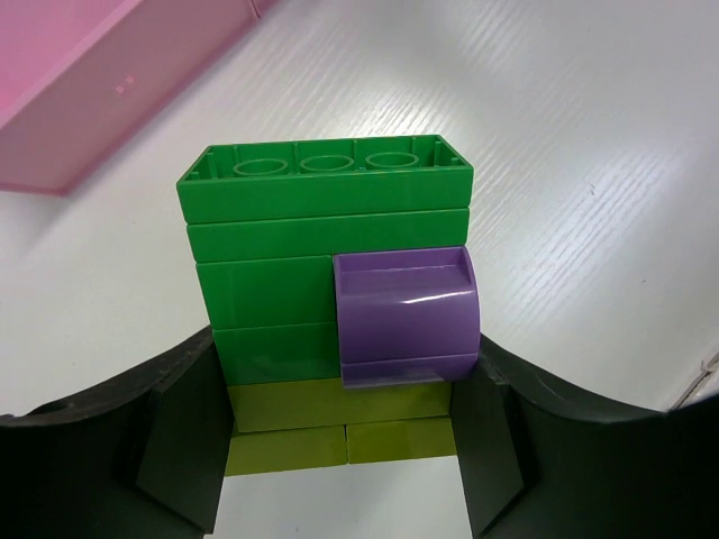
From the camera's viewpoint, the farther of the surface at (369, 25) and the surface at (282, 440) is the surface at (369, 25).
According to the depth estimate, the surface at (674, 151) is 25.2 cm from the camera.
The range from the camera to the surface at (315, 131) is 24.6 cm.
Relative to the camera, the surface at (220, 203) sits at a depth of 9.4 cm.
